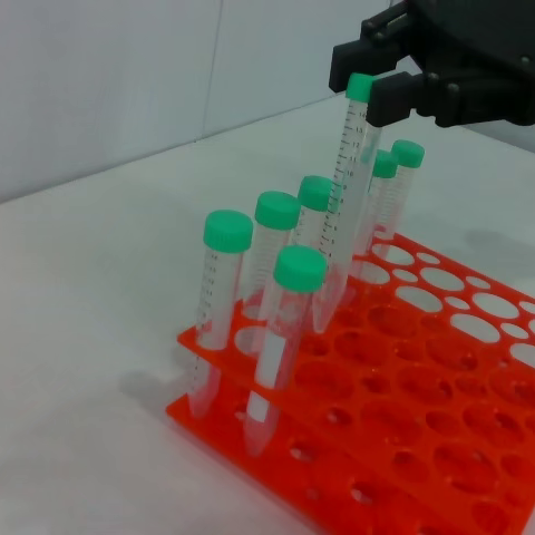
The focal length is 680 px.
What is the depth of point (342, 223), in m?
0.328
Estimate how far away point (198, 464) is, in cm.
32.7
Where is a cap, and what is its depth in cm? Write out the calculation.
Position in the image: (227, 227)
Edges: (204, 228), (251, 234)
Size in the image = sqrt((251 - 204)^2 + (234 - 228)^2) = 47 px
True size: about 2.0 cm
Depth = focal length * true size / size in the image = 680 * 2.0 / 47 = 28.9 cm
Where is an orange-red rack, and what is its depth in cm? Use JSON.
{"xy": [420, 428], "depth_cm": 30.0}
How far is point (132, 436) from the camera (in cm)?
33.2
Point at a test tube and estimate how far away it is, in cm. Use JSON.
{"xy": [299, 272], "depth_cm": 26.8}
